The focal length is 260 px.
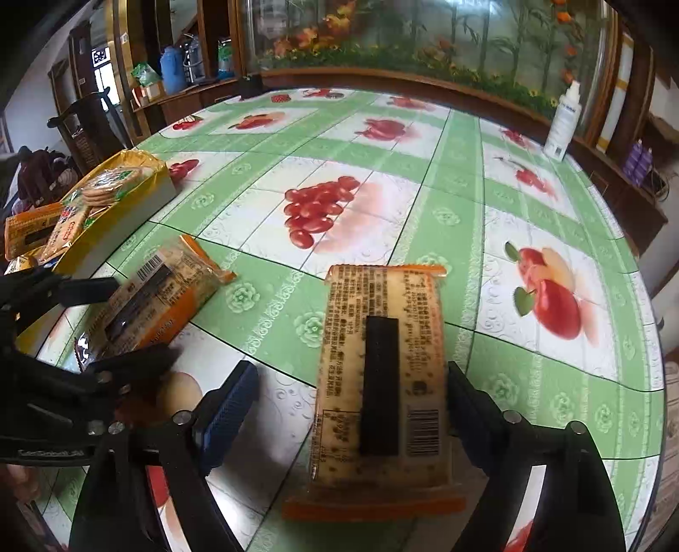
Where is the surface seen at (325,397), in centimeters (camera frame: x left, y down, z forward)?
(0.8, 4.1, 9.5)

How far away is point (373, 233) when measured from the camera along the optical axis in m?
0.17

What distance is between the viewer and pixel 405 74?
2.688 feet

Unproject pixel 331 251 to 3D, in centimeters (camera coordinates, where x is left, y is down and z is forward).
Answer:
(0.9, -2.6, 16.4)

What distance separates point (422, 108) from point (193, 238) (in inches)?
17.45

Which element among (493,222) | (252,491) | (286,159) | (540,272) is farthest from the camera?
(286,159)

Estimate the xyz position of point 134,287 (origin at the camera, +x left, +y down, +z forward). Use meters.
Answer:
(0.128, -0.003, 0.120)

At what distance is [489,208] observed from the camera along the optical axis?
0.20 meters

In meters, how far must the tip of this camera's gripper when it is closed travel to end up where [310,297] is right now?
0.04

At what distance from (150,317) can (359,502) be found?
13.2 cm

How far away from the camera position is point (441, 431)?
0.09 metres

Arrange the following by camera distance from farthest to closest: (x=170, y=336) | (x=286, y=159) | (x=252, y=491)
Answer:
(x=286, y=159) → (x=170, y=336) → (x=252, y=491)

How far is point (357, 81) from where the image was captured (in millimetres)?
898

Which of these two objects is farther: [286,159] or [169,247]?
[286,159]

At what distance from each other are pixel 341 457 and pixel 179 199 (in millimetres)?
254

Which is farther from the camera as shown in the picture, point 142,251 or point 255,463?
point 142,251

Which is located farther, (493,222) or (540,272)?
(493,222)

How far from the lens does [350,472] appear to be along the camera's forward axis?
7.7 centimetres

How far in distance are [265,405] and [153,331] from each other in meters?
0.07

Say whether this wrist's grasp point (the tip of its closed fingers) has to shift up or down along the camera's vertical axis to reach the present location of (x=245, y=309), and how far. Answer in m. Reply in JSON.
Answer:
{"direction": "up", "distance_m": 0.027}

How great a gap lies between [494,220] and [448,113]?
34.0 cm

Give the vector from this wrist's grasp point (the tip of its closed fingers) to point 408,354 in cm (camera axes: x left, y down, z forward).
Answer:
(-2.5, -1.1, -2.4)

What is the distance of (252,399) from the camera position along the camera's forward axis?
10.5cm

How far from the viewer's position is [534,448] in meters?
0.05

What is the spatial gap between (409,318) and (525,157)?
0.38 metres

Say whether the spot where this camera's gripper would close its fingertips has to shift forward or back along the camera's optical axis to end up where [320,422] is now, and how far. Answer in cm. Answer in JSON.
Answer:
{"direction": "back", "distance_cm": 4.0}

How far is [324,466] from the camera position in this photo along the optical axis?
79 millimetres
